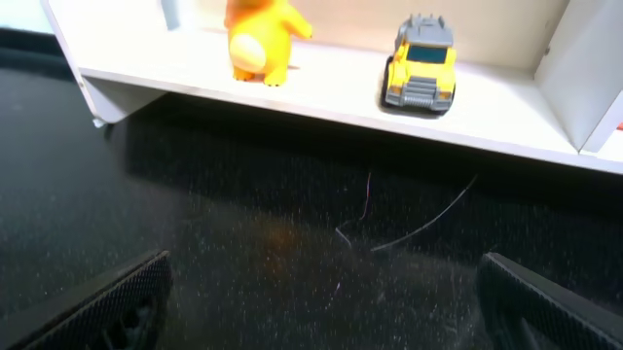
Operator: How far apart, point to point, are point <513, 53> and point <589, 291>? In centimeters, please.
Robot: 28.0 centimeters.
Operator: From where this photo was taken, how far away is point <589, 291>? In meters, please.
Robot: 0.256 meters.
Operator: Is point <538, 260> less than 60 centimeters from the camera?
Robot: Yes.
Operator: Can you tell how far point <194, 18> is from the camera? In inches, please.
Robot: 20.1 inches.
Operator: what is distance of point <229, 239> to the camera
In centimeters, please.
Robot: 29.3 centimeters.
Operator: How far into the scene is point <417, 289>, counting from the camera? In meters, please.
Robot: 0.256 meters.
